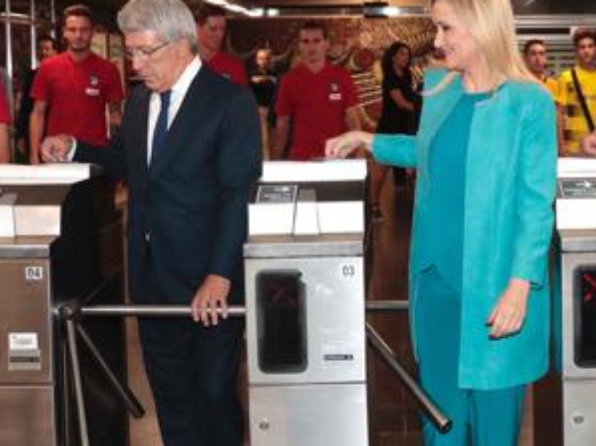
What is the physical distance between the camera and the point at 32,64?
12743 mm

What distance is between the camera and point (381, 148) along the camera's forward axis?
10.0 feet

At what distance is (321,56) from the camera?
25.2 ft

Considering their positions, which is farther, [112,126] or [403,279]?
[112,126]

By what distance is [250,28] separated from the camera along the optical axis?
19884 millimetres

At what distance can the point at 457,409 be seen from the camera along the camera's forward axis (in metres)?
2.88

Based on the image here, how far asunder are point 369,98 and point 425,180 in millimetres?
12889

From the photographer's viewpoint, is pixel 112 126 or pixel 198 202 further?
pixel 112 126

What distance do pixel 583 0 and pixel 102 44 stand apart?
5.21 m

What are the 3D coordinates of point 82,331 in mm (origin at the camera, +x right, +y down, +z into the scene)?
(-463, 234, 2897)

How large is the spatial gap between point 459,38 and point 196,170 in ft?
2.37

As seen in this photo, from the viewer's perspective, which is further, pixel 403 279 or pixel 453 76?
pixel 403 279

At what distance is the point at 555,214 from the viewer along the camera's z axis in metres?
2.78

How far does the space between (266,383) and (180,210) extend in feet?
1.95

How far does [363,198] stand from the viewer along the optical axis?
2.74m

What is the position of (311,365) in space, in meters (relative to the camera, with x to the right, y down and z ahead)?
(0.03, 0.29, 2.68)

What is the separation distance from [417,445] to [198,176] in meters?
1.56

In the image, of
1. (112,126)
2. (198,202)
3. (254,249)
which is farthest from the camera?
(112,126)

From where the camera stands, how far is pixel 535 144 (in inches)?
106

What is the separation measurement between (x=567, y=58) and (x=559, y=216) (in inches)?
410

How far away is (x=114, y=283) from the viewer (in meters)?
3.40

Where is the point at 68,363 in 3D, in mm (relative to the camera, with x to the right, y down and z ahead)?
(-493, 303, 2895)

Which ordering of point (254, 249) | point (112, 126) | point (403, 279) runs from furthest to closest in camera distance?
point (112, 126), point (403, 279), point (254, 249)
